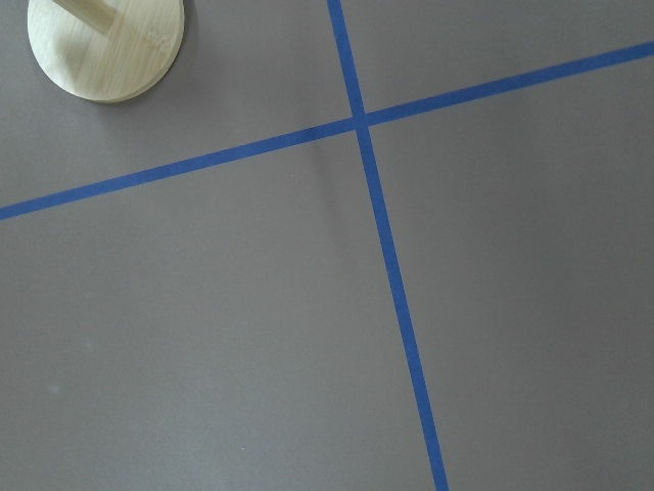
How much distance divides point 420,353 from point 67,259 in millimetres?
300

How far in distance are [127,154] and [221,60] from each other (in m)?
0.107

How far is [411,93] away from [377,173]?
0.065 metres

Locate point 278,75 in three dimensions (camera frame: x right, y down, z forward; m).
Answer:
(-0.038, -0.134, 0.370)

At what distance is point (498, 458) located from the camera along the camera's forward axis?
37.1cm

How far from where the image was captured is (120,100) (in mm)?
376

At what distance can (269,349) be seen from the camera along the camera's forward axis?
1.261 feet

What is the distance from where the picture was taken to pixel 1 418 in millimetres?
412

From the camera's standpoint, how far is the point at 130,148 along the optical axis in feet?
1.263

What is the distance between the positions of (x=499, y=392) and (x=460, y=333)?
0.054m

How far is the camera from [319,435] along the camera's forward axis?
0.384 metres

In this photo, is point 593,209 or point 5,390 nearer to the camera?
point 593,209

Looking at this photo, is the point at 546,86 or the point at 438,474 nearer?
the point at 546,86

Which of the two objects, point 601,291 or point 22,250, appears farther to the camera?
point 22,250

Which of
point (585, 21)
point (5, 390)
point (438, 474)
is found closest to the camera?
point (585, 21)

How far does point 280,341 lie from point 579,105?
289 mm

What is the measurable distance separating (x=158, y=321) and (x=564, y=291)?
0.321 metres

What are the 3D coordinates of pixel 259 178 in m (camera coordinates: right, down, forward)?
(-0.054, -0.055, 0.376)

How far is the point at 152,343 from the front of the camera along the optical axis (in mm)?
394

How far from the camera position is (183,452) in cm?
39.7

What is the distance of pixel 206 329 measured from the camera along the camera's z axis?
0.388 m

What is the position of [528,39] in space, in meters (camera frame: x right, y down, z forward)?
(0.148, -0.154, 0.350)

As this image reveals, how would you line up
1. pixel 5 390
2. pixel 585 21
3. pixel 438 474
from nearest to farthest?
pixel 585 21 < pixel 438 474 < pixel 5 390
